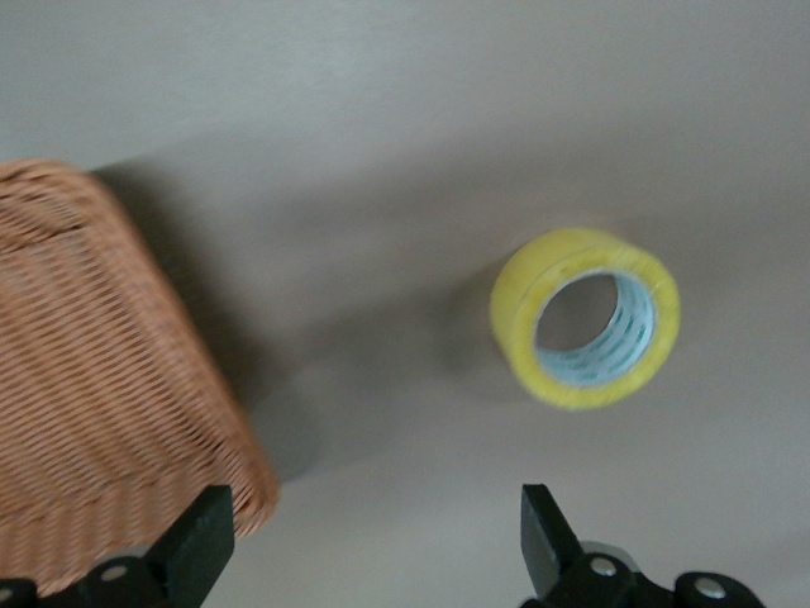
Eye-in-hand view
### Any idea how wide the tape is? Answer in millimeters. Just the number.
122

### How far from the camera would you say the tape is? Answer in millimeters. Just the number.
337

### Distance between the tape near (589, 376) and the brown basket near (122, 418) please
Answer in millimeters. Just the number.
325

